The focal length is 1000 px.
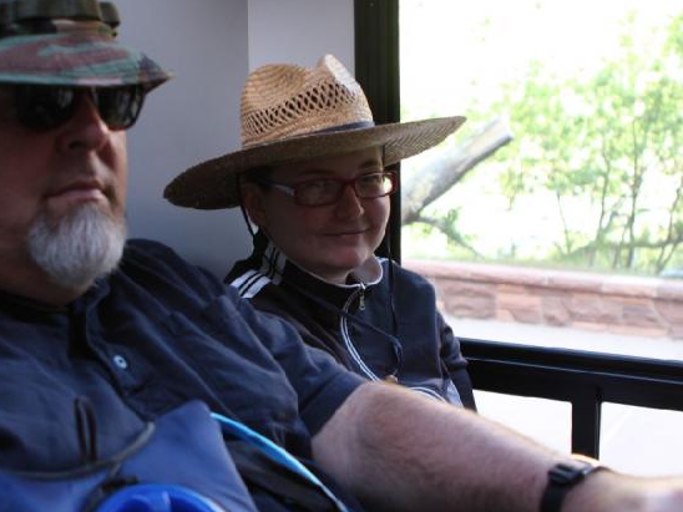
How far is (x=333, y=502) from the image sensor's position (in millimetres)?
1580

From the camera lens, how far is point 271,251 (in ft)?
8.09

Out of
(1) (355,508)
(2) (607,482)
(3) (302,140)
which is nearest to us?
(2) (607,482)

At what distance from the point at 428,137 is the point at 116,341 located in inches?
52.8

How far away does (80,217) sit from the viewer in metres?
1.52

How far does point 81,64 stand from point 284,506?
29.2 inches

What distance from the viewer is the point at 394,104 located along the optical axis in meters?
2.92

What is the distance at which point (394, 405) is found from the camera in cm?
169

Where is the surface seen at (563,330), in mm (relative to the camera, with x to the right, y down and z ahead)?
(655, 220, 2994)

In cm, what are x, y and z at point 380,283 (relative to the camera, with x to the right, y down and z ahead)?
(10, 7, 259)

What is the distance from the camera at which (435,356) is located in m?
2.53

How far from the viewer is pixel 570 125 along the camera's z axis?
2955 mm

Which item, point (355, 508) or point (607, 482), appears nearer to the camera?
point (607, 482)

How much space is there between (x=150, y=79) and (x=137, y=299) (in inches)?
16.3

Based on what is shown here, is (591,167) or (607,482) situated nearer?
(607,482)

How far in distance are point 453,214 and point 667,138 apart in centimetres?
66

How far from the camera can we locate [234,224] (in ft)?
9.70

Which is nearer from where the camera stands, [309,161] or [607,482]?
[607,482]

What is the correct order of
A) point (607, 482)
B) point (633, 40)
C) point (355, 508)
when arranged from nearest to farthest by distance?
point (607, 482) → point (355, 508) → point (633, 40)

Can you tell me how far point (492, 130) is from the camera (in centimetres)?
303

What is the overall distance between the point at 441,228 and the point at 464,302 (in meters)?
0.24

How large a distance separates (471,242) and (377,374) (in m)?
0.87

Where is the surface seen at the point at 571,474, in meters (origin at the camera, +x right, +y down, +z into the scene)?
(0.32, 0.31, 1.43)
